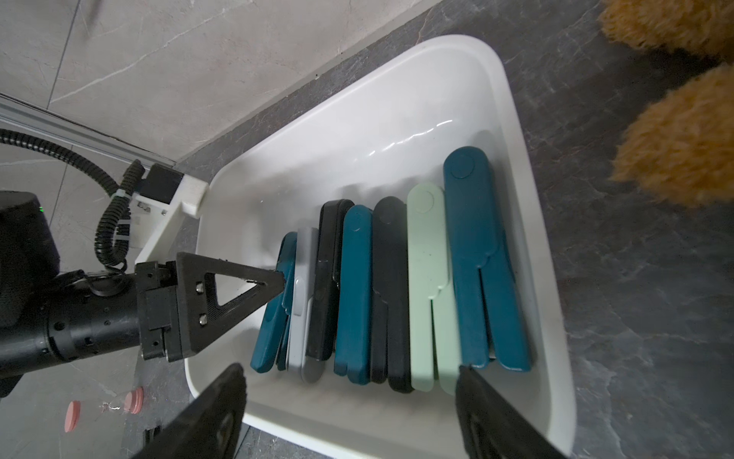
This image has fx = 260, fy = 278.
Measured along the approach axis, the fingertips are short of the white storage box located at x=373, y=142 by 20.0 centimeters.
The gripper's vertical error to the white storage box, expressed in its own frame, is 4.7 centimeters up.
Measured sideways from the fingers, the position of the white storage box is 1.7 centimeters to the right.
